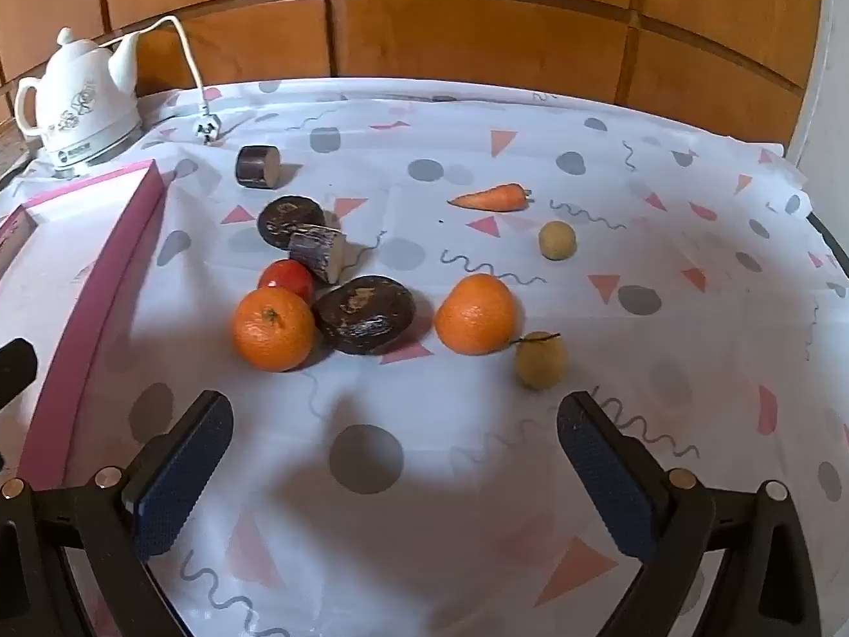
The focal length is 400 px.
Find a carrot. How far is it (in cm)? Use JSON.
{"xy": [490, 198], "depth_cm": 29.0}
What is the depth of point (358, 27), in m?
0.43
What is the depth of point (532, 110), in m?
0.42
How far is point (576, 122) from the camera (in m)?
0.41
